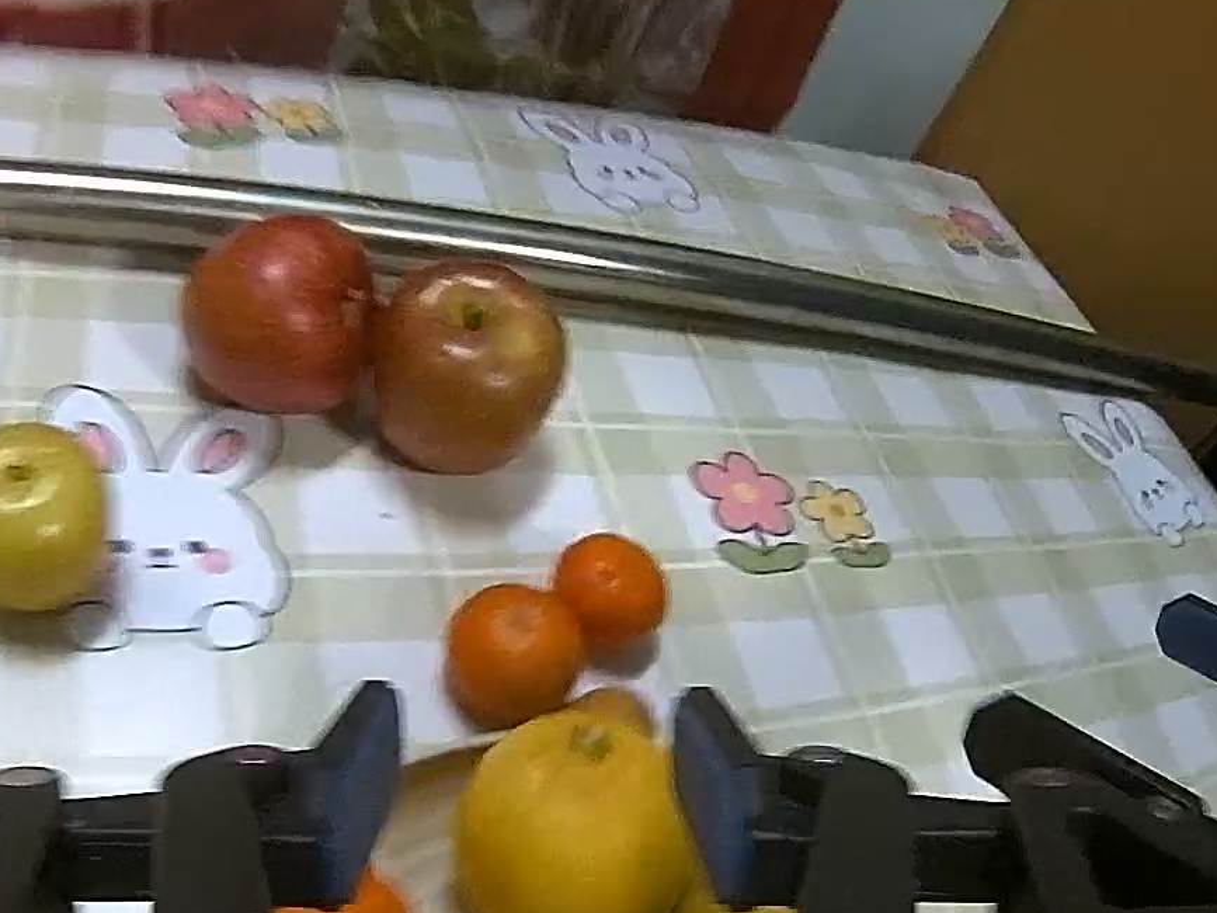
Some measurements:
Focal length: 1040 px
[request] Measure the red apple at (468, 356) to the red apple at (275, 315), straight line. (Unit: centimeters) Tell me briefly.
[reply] It comes to 5.6 cm.
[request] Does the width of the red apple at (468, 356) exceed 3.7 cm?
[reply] yes
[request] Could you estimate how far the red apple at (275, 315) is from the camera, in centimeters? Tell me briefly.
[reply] Around 28.2 cm.
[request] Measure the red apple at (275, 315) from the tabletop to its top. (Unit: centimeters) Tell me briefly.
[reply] It's 5.6 cm tall.
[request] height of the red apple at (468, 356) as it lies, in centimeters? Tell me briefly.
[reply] Its top is 5.5 cm up.
